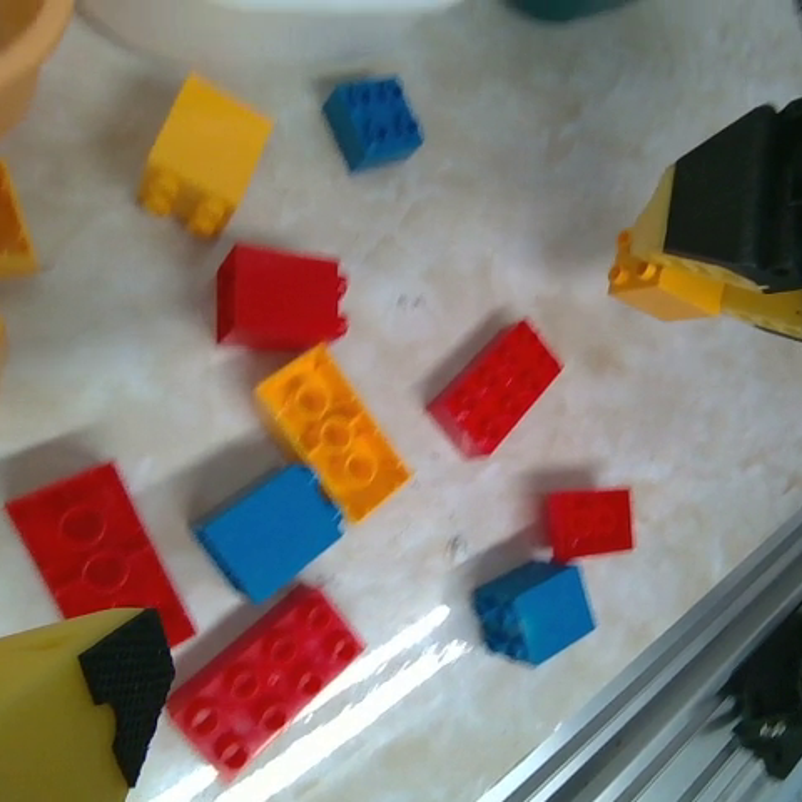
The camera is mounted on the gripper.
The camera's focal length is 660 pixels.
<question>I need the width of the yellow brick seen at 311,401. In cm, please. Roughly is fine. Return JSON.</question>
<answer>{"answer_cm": 3}</answer>
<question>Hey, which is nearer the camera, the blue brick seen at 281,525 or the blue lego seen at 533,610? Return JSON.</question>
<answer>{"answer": "blue brick"}</answer>
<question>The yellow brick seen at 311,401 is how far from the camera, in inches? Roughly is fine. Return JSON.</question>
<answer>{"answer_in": 10}</answer>
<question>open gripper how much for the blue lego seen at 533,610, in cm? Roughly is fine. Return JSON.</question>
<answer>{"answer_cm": 5}</answer>
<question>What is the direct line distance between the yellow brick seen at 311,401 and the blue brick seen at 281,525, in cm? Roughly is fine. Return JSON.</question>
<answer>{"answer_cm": 5}</answer>
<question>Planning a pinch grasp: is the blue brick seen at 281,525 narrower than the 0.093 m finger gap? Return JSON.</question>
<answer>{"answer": true}</answer>
